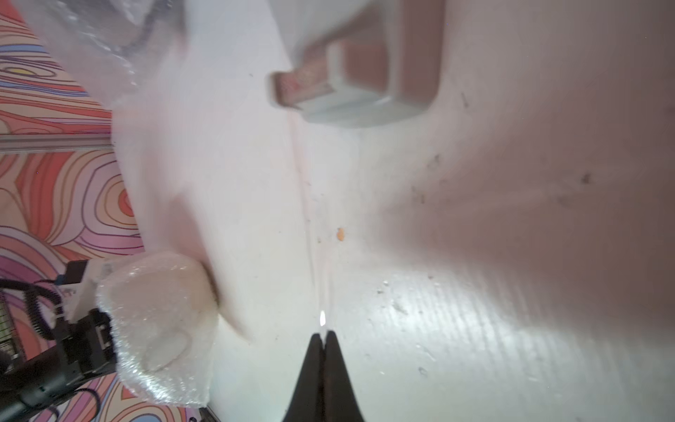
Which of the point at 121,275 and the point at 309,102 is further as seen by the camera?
the point at 121,275

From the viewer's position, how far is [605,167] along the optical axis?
0.215ft

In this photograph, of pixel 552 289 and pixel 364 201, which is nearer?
pixel 552 289

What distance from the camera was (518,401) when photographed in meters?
0.093

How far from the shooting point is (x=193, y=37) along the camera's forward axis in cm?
22.1

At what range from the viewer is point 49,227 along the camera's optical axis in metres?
0.637

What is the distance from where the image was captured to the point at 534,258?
0.081 m

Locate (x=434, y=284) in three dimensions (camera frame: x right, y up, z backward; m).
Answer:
(0.048, -0.031, -0.108)

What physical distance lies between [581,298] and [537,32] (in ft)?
0.253

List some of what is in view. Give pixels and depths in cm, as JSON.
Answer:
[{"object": "bubble-wrapped white mug", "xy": [160, 310], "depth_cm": 26.1}]

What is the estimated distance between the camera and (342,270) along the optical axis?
0.147 meters

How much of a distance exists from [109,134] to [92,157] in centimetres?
8.1

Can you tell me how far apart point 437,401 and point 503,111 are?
126 millimetres

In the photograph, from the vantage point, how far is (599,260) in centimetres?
7.0

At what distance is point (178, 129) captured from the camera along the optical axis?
11.94 inches

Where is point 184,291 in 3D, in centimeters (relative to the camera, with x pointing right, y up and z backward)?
(-16.9, -8.9, -27.8)

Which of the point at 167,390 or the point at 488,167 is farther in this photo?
the point at 167,390

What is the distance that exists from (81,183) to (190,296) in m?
0.713
